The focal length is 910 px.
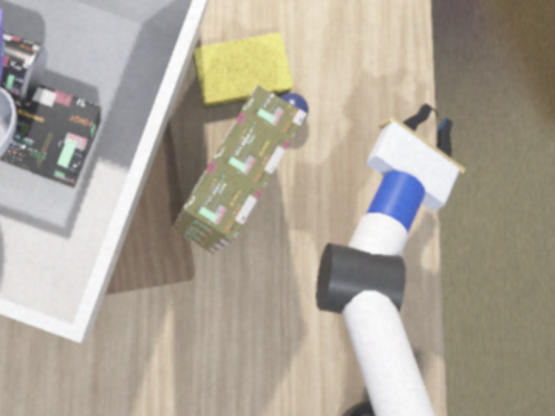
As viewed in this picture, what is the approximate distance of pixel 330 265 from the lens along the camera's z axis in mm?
920

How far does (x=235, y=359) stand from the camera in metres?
1.113

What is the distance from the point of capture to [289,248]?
1.139m

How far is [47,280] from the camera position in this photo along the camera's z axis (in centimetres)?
108.3

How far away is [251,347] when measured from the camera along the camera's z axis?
1118 millimetres

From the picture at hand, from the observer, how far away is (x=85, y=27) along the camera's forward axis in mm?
1126

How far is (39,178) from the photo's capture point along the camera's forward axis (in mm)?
1095

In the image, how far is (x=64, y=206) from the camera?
1096mm
